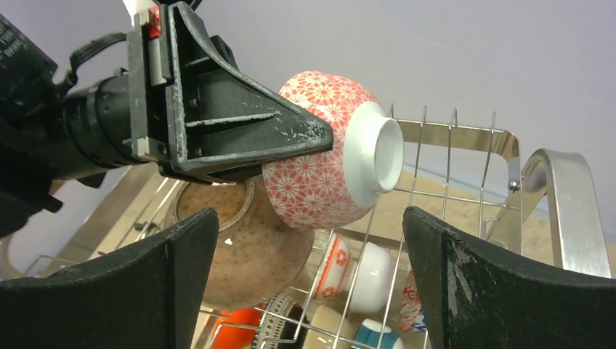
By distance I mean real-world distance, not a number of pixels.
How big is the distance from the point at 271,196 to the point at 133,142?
8.0 centimetres

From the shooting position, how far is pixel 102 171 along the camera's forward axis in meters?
0.221

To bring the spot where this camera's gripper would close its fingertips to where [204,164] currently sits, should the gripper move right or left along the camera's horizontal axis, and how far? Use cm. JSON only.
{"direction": "left", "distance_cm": 5.7}

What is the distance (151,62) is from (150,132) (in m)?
0.042

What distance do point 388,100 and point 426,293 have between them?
56.6 centimetres

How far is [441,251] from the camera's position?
107 mm

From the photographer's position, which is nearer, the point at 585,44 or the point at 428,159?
the point at 585,44

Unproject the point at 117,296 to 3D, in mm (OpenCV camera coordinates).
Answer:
(-45, 27, 72)

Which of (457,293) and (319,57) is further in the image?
(319,57)

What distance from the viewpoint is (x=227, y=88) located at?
7.19 inches

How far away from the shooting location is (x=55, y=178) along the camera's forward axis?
8.72 inches

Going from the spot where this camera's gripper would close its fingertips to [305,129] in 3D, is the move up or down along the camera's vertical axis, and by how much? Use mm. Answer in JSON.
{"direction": "up", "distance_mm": 42}

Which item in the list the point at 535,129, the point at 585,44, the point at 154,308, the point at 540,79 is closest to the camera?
the point at 154,308

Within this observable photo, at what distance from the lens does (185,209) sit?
0.237 meters

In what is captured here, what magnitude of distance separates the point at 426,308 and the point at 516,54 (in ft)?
1.542

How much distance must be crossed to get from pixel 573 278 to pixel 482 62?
504 mm

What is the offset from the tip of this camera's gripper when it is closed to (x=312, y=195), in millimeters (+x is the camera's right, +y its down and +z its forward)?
(1, -6, 35)

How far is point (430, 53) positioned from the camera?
1.702 feet

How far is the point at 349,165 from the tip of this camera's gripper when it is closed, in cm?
4.5

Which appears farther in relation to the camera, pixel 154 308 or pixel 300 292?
pixel 300 292

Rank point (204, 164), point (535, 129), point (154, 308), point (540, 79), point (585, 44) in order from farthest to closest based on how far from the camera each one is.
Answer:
1. point (535, 129)
2. point (540, 79)
3. point (585, 44)
4. point (204, 164)
5. point (154, 308)

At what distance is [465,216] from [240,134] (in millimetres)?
568

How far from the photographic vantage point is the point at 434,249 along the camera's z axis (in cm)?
11.3

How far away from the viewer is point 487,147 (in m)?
0.285

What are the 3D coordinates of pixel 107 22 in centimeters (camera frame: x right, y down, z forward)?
(-46.2, -35.2, 69.9)

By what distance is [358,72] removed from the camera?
0.632 metres

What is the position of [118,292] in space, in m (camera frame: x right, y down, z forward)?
(-0.045, 0.026, 0.072)
